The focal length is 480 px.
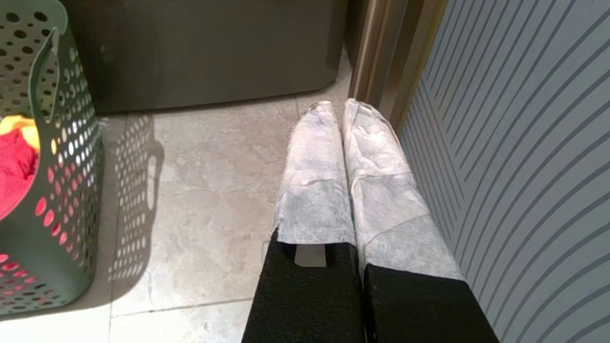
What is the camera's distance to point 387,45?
0.29 m

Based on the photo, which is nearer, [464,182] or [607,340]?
[607,340]

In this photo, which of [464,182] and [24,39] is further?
[24,39]

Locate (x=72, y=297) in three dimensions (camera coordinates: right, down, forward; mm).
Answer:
(-328, 176, 684)

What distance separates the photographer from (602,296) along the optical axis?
241 mm

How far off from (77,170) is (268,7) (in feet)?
1.22

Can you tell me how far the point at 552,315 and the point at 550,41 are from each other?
0.502ft

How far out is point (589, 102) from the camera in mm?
221

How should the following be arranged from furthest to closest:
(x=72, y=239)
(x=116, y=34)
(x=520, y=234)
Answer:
(x=116, y=34), (x=72, y=239), (x=520, y=234)

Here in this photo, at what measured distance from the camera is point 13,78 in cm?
74.5

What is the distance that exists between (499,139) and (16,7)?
671 mm

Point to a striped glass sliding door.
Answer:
(603,126)

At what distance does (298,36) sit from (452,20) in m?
0.49

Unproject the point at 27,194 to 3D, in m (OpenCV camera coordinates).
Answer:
(-0.285, 0.023, 0.492)

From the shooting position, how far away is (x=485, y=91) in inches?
12.06

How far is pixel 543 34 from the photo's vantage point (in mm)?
244

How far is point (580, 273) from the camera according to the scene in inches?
9.82

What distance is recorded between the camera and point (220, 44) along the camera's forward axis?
0.78 metres
